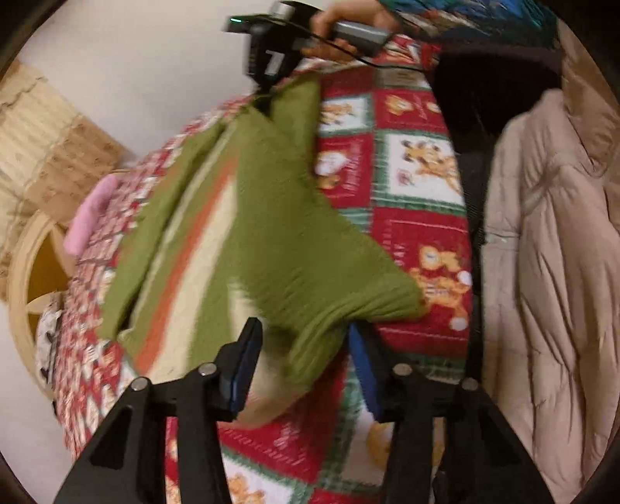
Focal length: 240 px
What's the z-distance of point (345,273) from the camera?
Roughly 5.0 inches.
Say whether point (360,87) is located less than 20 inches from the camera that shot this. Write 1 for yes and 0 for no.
1
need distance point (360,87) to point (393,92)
Roughly 2.0 inches.
